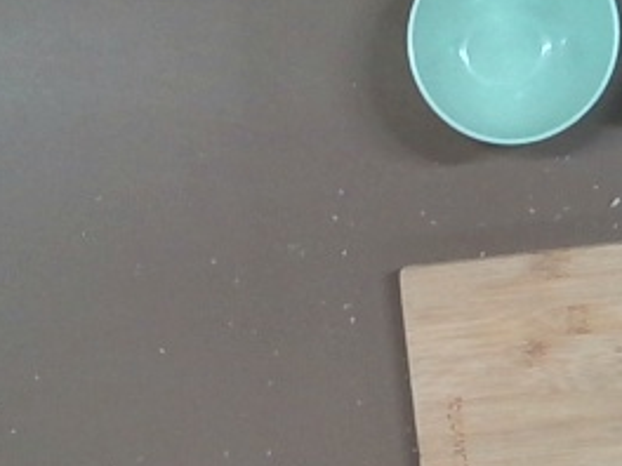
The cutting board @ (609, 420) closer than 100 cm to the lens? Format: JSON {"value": true}
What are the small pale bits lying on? They are lying on the flat grey-brown surface.
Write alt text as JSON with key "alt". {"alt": "A mint green bowl and a wooden board on a brown surface scattered with crumbs"}
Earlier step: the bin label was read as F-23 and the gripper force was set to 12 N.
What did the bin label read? The bin label read F-23.
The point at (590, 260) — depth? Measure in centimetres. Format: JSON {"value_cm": 57}
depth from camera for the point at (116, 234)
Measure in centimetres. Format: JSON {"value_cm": 61}
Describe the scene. A grey-brown surface is seen from above, with small pale specks scattered over it. A light green bowl is cut off by the top edge, and a light wooden board with reddish marks sits in the lower right. The left side is mostly clear.
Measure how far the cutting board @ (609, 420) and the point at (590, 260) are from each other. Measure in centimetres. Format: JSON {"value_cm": 11}
